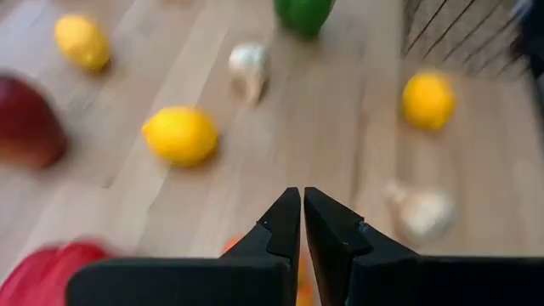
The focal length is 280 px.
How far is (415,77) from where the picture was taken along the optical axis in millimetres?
323

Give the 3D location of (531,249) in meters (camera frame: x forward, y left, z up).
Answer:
(0.283, -0.267, -0.097)

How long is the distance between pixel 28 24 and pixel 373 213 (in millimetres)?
481

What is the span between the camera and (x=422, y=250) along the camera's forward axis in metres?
0.272

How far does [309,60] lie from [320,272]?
0.327 meters

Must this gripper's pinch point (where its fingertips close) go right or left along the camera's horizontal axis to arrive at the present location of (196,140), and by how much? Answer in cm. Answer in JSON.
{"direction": "left", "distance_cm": 8.3}

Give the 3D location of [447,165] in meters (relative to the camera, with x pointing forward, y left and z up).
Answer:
(0.317, -0.201, -0.011)

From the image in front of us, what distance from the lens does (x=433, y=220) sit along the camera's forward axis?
0.799 ft

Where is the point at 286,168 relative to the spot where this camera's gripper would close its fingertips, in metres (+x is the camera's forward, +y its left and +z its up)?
(0.187, -0.002, 0.005)

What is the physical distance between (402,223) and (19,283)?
0.299 meters

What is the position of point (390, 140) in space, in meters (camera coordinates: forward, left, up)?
(0.324, -0.137, 0.018)

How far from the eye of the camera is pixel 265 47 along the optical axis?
37.1cm

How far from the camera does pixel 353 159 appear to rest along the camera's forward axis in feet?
1.012

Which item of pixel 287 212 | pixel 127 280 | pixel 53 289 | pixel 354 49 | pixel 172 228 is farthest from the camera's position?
pixel 354 49

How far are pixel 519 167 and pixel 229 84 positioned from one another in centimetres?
36.3

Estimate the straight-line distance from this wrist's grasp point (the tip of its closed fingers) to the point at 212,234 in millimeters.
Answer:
174

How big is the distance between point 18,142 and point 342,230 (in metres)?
0.279

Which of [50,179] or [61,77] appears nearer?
[50,179]

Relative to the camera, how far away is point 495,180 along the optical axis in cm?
31.4

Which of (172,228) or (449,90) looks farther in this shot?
(449,90)

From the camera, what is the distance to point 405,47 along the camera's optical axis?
395 millimetres

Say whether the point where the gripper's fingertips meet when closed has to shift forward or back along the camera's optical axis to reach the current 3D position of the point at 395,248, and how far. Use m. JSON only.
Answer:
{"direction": "back", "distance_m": 0.049}

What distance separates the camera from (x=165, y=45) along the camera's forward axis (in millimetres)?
356

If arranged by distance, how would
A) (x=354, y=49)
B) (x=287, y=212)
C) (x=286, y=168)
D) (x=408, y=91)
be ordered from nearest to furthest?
1. (x=287, y=212)
2. (x=286, y=168)
3. (x=408, y=91)
4. (x=354, y=49)

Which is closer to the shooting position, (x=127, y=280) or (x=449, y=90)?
(x=127, y=280)

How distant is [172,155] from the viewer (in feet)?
0.853

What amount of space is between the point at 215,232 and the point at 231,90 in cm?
16.9
